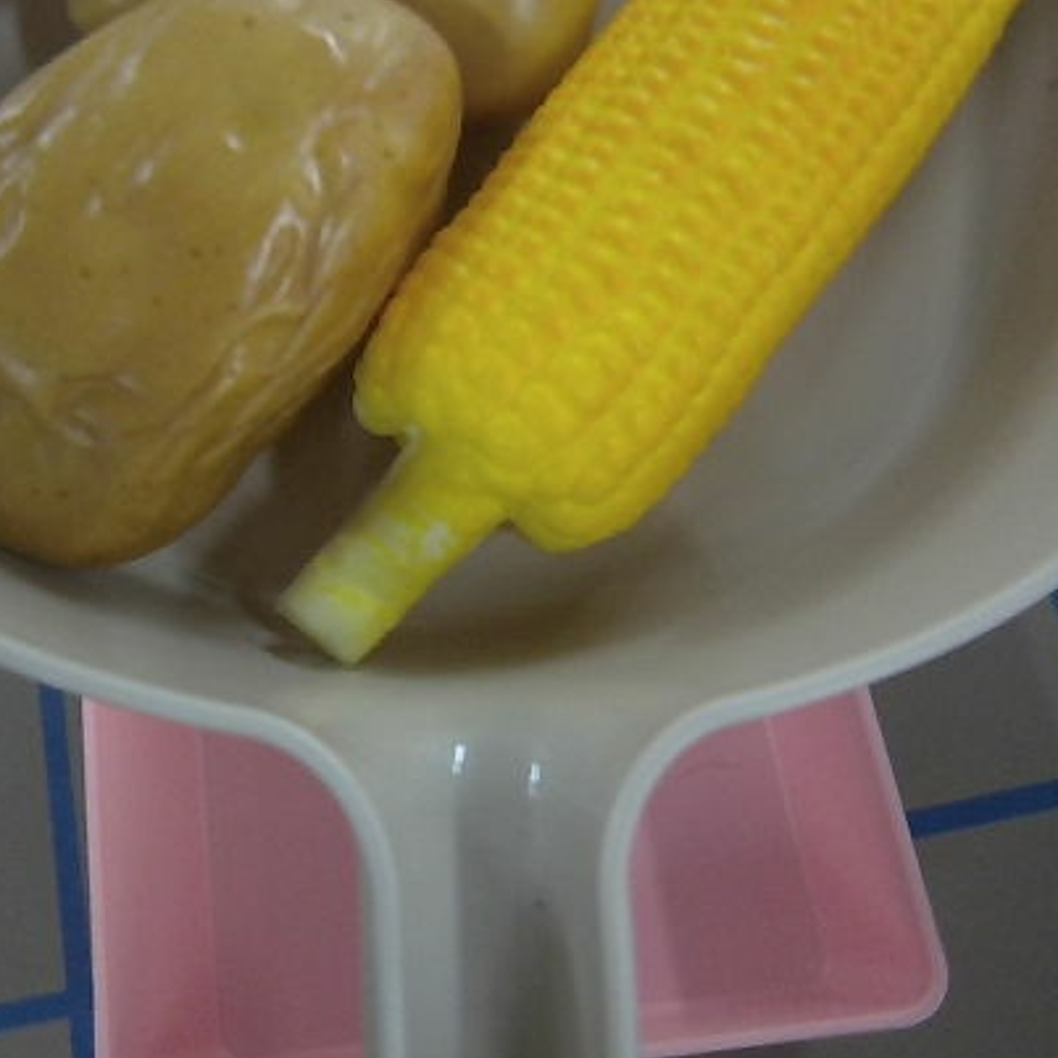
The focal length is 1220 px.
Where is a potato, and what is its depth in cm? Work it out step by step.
Pixel: (180, 222)
Edges: (2, 104), (321, 383)
Apparent size = sqrt((321 - 2)^2 + (383 - 104)^2) = 424 px
Actual size: about 5.7 cm
Depth = focal length * actual size / apparent size = 1220 * 5.7 / 424 = 16.4 cm
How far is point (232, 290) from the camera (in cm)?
15.6
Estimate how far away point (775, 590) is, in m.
0.178
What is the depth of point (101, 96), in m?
0.161
